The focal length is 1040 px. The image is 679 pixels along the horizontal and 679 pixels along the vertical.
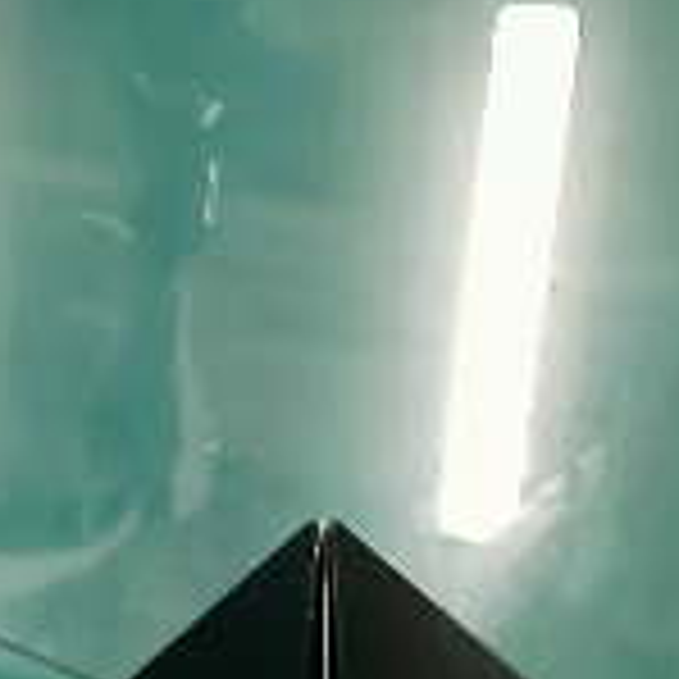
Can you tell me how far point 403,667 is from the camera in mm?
114

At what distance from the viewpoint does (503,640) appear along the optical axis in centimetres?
30.5

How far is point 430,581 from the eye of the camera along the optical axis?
12.29 inches

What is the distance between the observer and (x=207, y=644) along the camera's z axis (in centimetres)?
11.9

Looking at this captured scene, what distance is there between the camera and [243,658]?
116mm

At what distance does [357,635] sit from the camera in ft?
0.41
